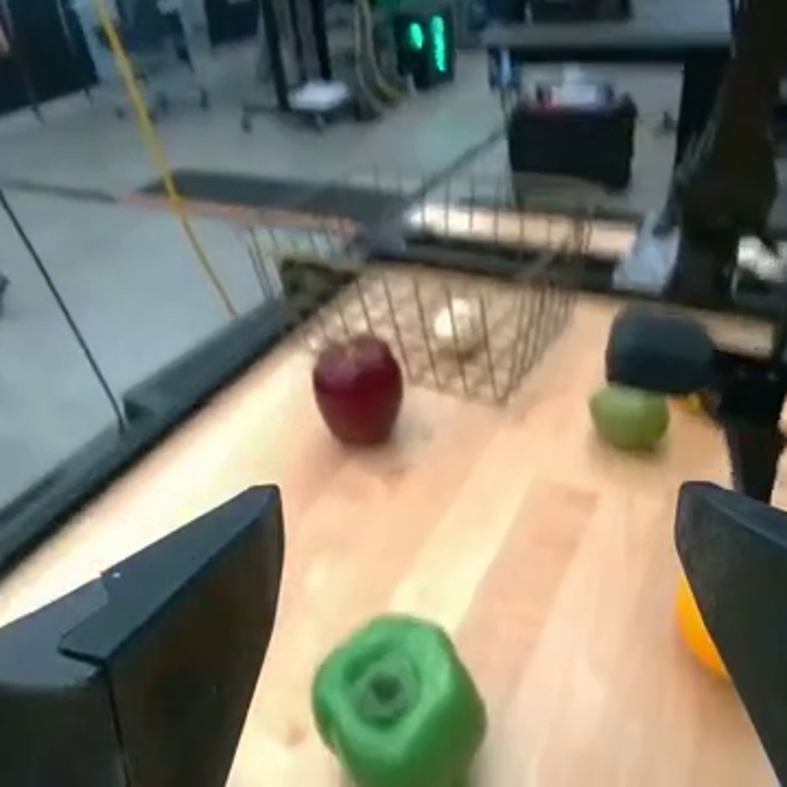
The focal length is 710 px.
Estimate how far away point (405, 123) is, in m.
4.300
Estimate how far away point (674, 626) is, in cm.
41.6
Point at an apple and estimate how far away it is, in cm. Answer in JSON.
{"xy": [357, 381], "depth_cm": 53.2}
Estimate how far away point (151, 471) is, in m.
0.572
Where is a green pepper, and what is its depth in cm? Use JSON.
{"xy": [396, 700], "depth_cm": 31.1}
